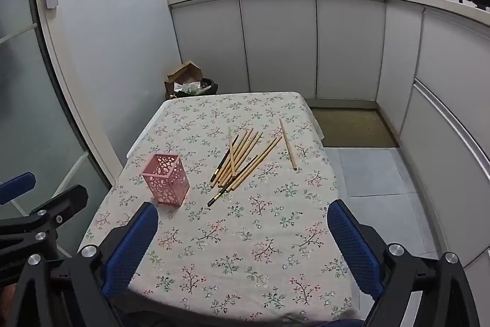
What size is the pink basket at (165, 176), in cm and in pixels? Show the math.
Physical size ≈ 13.0 cm
Opposite edges: (156, 153), (174, 205)
Size in the image = √((174 − 156)² + (205 − 153)²) = 55 px
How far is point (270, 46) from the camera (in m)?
1.151
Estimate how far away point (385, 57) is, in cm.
99.9
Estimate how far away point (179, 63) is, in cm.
126.5
